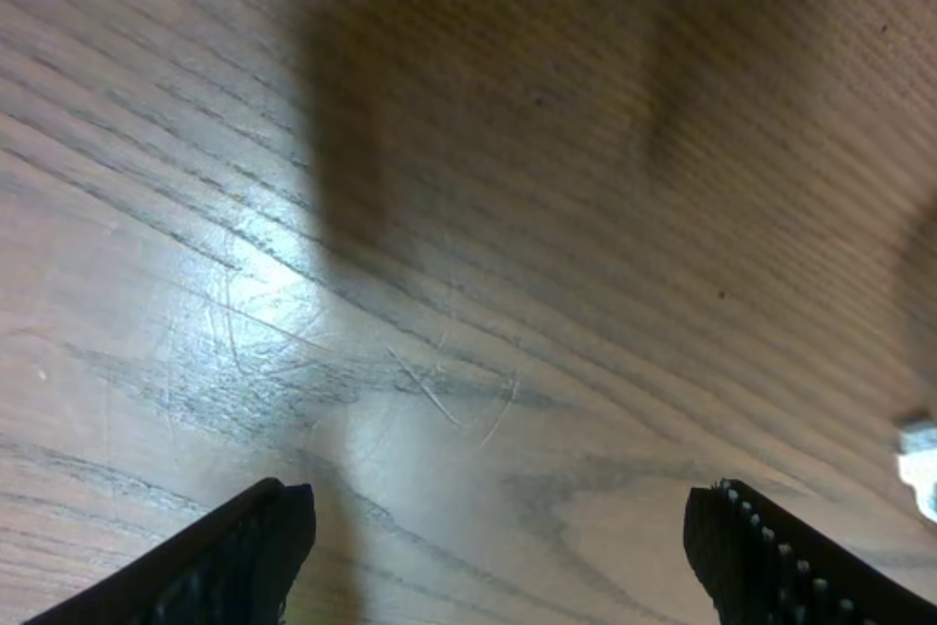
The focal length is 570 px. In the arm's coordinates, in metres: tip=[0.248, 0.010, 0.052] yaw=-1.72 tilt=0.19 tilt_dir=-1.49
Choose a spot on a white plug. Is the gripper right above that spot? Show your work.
White plug: pixel (925, 464)
Going straight down, the gripper lands at: (455, 342)
Error right in the picture ≈ 0.171 m
Error up in the picture ≈ -0.063 m
Picture right, in the arm's axes = (cos(yaw), sin(yaw)) = (cos(-1.72), sin(-1.72)) = (-0.149, -0.989)
Picture up, in the arm's axes = (-sin(yaw), cos(yaw)) = (0.989, -0.149)
Move = error right × picture right + error up × picture up = 0.171 × (-0.149, -0.989) + (-0.063) × (0.989, -0.149) = (-0.088, -0.160) m
Goal = tip + move = (0.248, 0.010) + (-0.088, -0.160) = (0.160, -0.150) m
Length of the move = √((-0.088)² + (-0.160)²) = 0.183 m
Lined up (within 0.02 m)? 0.183 ≥ 0.02, so no
